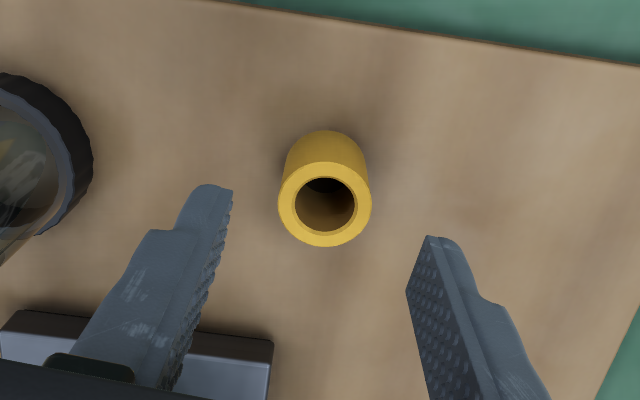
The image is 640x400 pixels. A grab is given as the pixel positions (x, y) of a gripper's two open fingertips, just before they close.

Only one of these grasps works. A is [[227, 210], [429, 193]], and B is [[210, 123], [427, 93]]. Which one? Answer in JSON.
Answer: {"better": "A", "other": "slips"}

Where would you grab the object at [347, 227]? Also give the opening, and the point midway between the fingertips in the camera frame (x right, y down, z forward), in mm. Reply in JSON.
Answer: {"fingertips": [[252, 175], [397, 178]], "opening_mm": 52, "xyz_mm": [2, -8, 193]}

